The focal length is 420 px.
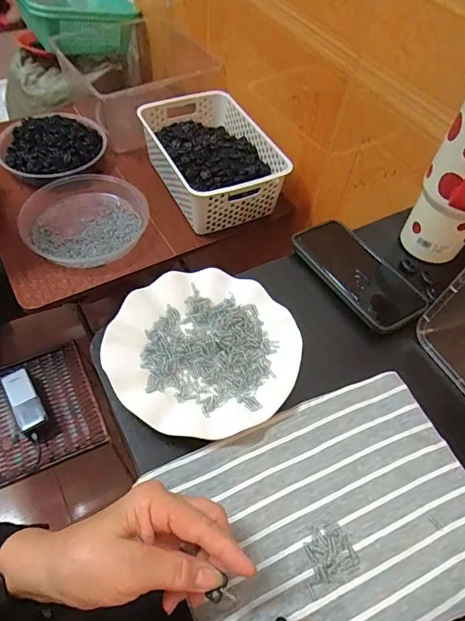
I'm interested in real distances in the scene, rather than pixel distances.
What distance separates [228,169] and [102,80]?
0.736 m

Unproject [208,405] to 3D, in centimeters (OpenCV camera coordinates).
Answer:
(-2.3, 8.8, 38.2)

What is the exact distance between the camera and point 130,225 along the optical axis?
0.818 meters

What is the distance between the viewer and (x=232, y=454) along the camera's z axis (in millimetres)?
360

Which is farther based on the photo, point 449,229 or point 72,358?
point 72,358

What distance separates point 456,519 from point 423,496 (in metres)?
0.029

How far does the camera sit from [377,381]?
1.367 feet

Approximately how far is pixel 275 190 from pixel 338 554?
0.643 m

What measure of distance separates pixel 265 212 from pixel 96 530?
70.1 centimetres

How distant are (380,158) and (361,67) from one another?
0.133 metres

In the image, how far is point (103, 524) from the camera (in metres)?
0.255

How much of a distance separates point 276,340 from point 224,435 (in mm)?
112

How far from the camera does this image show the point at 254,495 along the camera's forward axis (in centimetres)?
34.6

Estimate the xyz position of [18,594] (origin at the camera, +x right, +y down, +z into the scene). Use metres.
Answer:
(-0.141, 0.187, 0.261)

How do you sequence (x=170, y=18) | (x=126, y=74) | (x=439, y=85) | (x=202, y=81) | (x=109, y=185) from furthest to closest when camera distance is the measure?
(x=126, y=74), (x=170, y=18), (x=202, y=81), (x=109, y=185), (x=439, y=85)

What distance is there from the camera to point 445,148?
0.446 meters

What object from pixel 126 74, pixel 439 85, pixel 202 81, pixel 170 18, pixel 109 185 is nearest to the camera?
pixel 439 85

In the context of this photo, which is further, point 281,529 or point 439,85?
point 439,85

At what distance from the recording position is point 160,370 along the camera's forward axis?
0.399 m

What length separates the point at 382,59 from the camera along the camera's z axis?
0.608 metres

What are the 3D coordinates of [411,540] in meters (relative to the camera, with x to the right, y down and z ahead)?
(0.144, 0.185, 0.336)

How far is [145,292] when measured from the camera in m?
0.438

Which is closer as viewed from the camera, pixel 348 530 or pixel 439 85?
pixel 348 530
